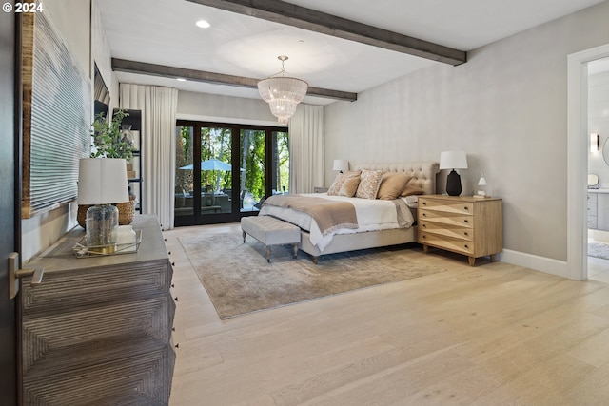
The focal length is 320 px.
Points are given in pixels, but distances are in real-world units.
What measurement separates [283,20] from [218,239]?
11.1 ft

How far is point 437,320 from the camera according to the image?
7.48ft

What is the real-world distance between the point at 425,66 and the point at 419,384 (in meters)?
4.45

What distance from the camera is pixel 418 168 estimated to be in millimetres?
4758

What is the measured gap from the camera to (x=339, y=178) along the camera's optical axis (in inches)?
223

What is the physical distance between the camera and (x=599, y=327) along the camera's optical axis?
7.12 ft

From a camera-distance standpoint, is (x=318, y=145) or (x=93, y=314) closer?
(x=93, y=314)

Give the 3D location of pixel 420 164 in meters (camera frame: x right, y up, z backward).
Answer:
(1.73, 0.57, -4.74)

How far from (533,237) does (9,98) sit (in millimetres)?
4328

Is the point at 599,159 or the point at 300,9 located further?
the point at 599,159

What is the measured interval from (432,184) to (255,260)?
270cm

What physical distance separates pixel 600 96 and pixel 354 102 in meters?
4.14

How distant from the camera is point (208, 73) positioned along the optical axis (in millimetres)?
4988

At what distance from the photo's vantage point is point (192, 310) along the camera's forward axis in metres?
2.50

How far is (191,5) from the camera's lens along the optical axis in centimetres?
304

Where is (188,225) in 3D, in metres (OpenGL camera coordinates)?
(-2.39, -0.47, -6.56)

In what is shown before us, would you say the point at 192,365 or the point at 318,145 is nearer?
the point at 192,365

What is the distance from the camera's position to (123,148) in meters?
2.33

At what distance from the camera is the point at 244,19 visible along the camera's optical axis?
331 cm

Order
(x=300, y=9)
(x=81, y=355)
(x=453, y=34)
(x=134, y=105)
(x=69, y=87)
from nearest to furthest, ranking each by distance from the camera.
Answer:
(x=81, y=355) → (x=69, y=87) → (x=300, y=9) → (x=453, y=34) → (x=134, y=105)

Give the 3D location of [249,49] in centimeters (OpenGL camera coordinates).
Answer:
(-70, 197, -408)

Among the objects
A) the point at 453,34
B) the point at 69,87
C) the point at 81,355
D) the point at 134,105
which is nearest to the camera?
the point at 81,355

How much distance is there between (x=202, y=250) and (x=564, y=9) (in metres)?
4.86
